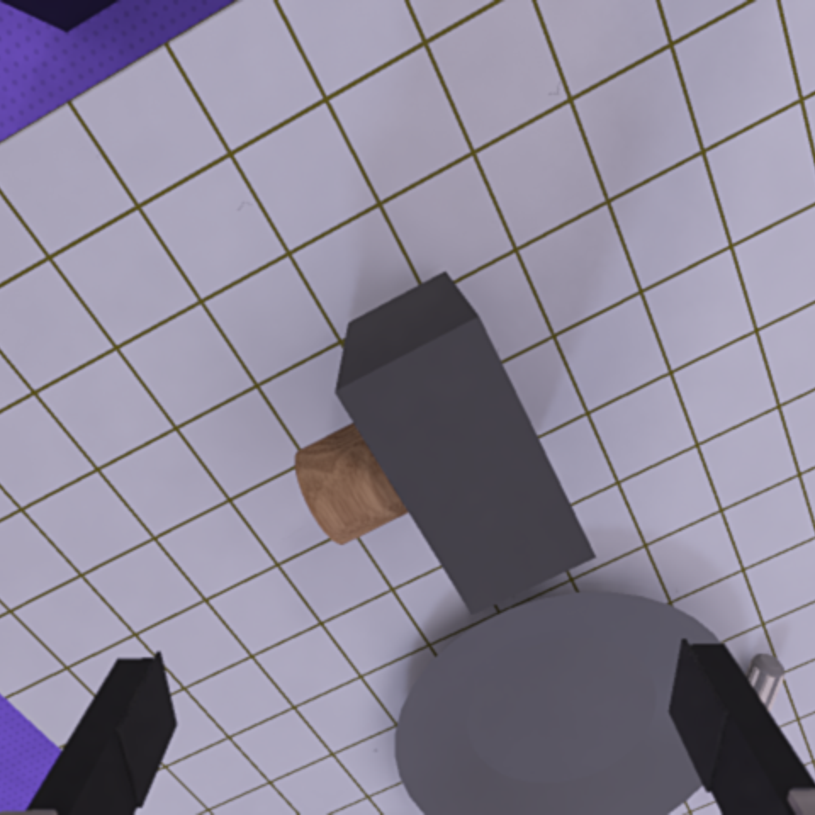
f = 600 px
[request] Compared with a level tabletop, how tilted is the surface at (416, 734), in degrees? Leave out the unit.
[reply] 20
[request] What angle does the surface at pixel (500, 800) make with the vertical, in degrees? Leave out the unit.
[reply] 69
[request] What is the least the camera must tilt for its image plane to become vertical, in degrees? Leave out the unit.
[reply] 69
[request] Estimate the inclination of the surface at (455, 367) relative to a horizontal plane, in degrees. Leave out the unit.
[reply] 0
